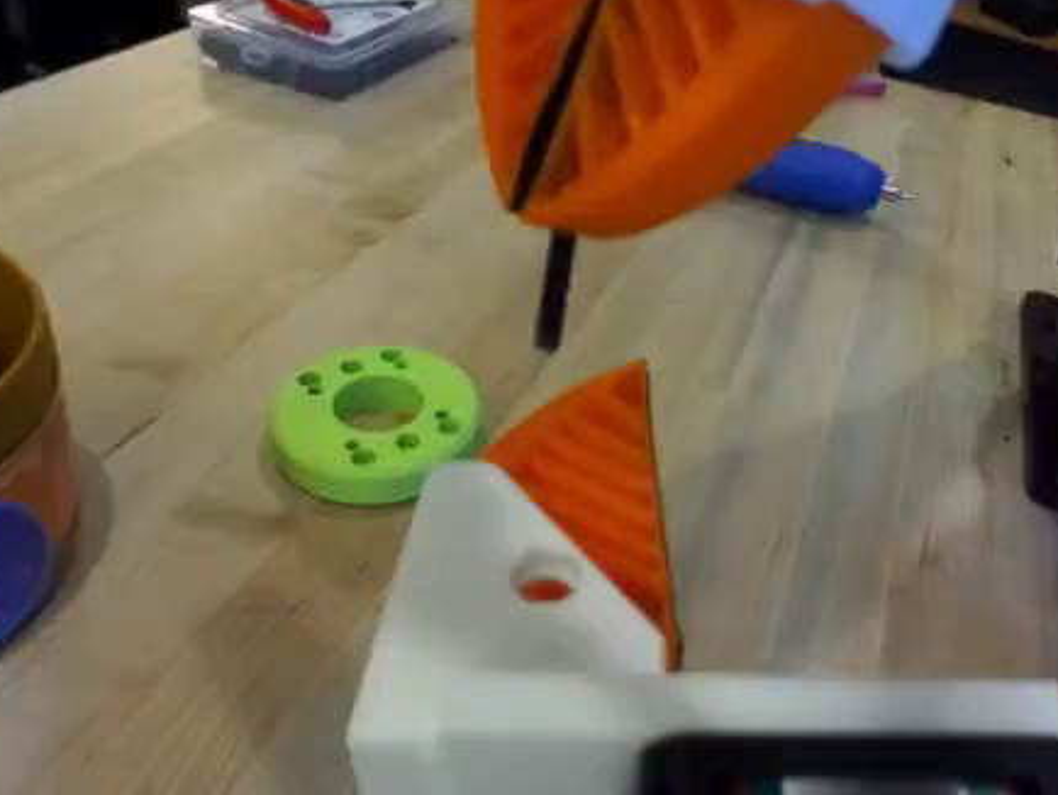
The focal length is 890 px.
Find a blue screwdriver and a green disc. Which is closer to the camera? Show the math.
Blue screwdriver: at (820, 176), depth ≈ 61.2 cm
Green disc: at (376, 418), depth ≈ 40.1 cm
Comparison: 40.1 < 61.2
Closer: green disc
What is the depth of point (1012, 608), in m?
0.368
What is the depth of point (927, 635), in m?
0.351
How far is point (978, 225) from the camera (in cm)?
65.9
